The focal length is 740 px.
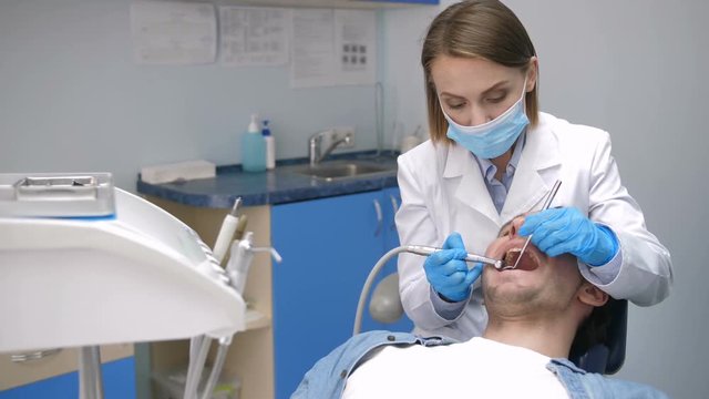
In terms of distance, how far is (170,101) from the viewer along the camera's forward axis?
8.77 ft

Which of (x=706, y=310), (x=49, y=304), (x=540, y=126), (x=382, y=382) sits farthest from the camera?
(x=706, y=310)

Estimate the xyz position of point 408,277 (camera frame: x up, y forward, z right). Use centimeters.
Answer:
(-17, 162, 12)

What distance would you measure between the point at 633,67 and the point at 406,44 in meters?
1.08

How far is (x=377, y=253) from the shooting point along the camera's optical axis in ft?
9.05

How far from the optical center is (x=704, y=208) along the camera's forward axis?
7.61ft

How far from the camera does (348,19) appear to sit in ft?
10.5

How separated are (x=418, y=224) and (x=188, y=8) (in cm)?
147

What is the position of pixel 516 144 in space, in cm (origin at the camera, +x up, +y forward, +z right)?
(12, 160, 35)

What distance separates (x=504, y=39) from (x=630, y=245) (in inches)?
17.3

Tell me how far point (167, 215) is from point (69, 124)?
1.69m

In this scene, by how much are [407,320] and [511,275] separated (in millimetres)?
1530

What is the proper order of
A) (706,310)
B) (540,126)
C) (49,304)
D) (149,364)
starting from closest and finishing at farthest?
1. (49,304)
2. (540,126)
3. (706,310)
4. (149,364)

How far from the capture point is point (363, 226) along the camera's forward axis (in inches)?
106

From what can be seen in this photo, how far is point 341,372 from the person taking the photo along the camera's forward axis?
1.33 m

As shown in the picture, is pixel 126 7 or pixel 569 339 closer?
pixel 569 339

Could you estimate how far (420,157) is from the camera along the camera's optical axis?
5.50ft

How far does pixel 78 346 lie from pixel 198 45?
2097 millimetres

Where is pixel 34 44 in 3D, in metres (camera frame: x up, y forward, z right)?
(0.49, 2.35, -1.01)

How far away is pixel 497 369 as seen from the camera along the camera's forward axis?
127 cm

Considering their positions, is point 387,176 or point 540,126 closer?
point 540,126

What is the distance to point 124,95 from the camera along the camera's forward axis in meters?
2.56
